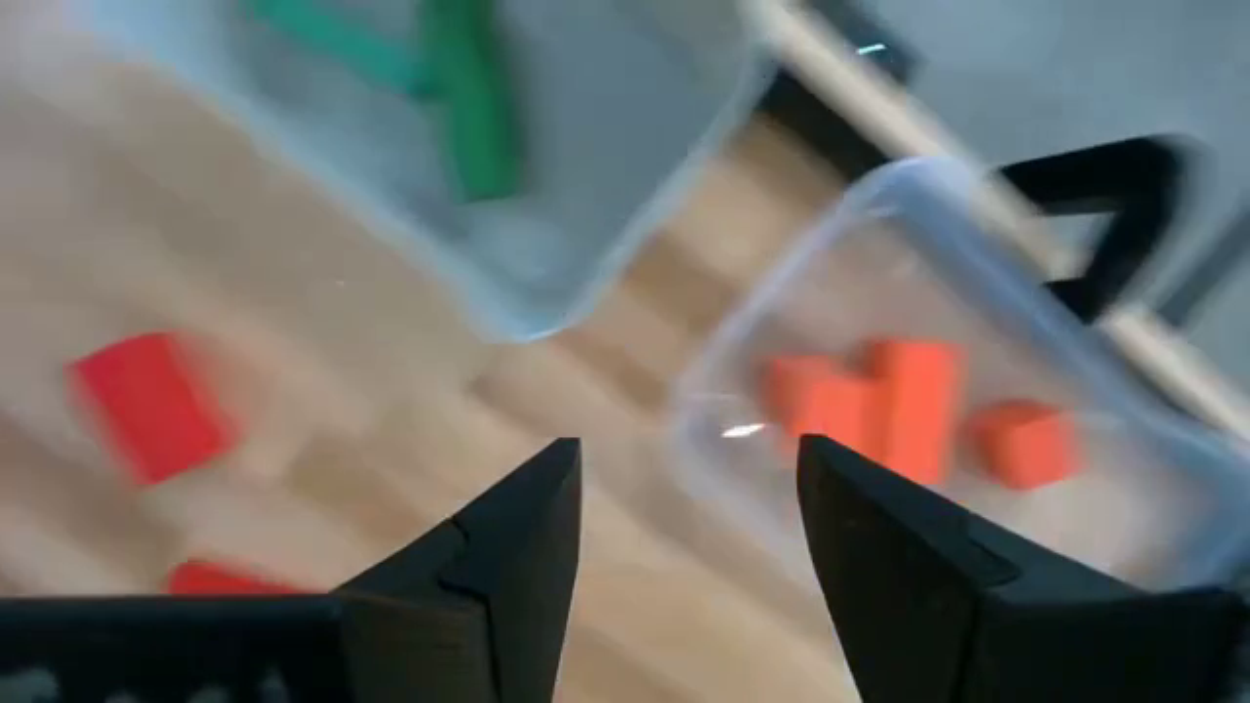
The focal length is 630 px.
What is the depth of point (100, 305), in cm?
28.7
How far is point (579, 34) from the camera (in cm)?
27.3
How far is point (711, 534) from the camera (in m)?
0.309
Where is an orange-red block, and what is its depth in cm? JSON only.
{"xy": [1022, 430], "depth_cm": 28.4}
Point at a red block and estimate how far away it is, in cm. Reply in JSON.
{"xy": [149, 399], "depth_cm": 26.4}
